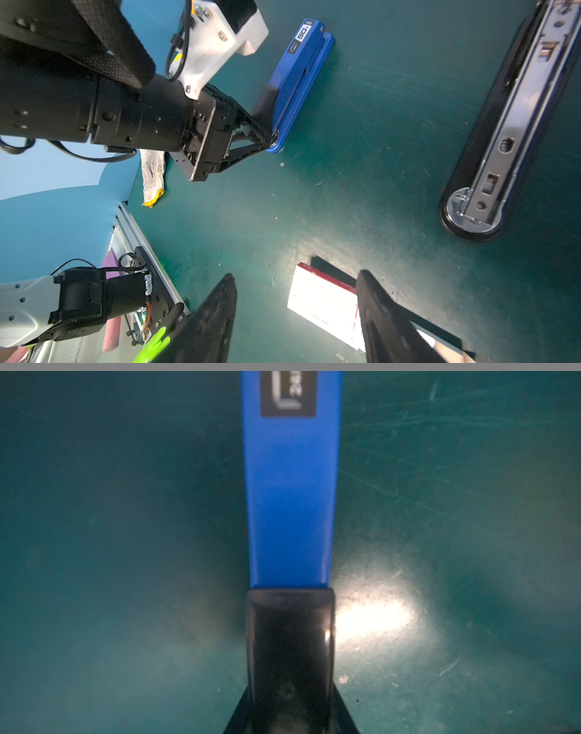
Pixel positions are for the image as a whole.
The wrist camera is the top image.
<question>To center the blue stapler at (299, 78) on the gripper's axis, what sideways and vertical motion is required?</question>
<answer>Right by 1.1 cm, up by 6.7 cm.</answer>
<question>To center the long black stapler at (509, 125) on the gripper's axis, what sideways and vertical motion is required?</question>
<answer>Right by 13.4 cm, up by 5.2 cm.</answer>
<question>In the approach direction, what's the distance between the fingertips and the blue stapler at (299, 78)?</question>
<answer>Around 18.6 cm.</answer>
